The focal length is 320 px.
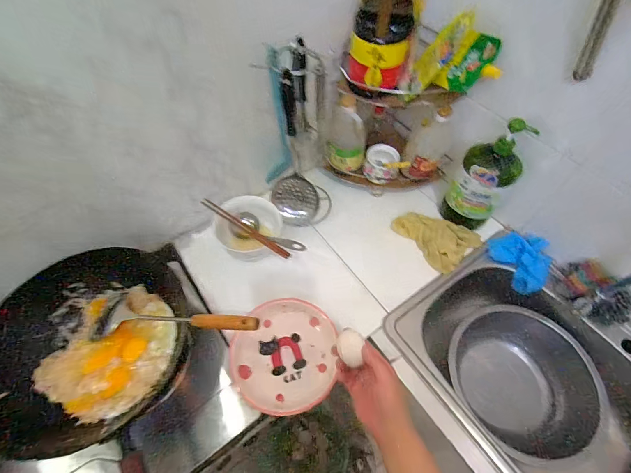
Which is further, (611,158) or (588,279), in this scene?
(588,279)

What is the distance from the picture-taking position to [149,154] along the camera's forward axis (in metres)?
0.607

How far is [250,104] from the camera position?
0.655 metres

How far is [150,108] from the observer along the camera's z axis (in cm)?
55.2

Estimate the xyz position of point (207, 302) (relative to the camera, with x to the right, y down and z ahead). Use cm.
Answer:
(-23.6, 14.5, 69.2)

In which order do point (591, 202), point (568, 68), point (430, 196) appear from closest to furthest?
point (568, 68) < point (591, 202) < point (430, 196)

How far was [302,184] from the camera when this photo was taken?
0.713 m

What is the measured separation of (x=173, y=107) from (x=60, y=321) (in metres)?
0.441

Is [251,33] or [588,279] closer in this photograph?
[251,33]

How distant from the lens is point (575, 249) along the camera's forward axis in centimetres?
66.5

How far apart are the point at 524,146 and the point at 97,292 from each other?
0.910m

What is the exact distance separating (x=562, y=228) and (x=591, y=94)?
274mm

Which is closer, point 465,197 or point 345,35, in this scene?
point 345,35

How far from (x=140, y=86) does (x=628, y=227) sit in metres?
0.879

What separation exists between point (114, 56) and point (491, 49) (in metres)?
0.643

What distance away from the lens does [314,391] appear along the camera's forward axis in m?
0.578

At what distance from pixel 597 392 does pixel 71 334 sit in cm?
102.8

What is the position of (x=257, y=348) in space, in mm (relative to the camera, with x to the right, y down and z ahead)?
(-113, 219, 617)

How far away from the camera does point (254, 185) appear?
0.783 meters

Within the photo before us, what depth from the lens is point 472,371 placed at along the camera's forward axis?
30.34 inches

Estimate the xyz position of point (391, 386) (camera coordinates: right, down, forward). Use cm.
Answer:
(10.4, 20.6, 43.5)

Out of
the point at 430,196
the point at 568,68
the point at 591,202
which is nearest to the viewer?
the point at 568,68

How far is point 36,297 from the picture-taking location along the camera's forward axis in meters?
0.559
